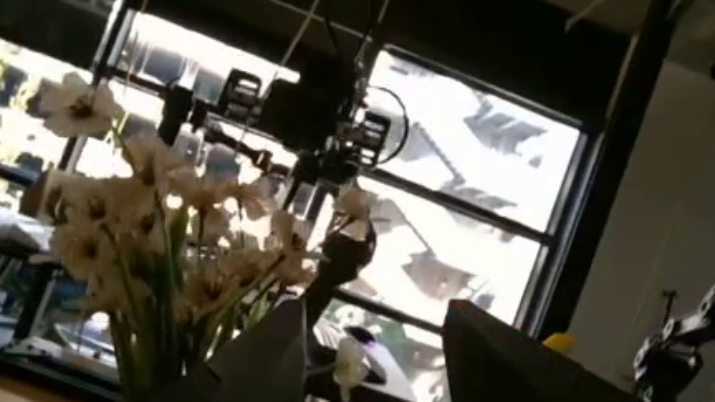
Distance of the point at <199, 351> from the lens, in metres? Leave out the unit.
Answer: 0.238
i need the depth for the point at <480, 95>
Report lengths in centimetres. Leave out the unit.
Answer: 308.2
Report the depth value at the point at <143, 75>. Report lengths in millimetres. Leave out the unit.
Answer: 3050
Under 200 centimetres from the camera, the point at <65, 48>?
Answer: Nope.
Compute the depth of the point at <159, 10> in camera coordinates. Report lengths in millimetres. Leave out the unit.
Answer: 2995
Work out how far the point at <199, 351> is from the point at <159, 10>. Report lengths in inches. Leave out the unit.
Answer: 124.3
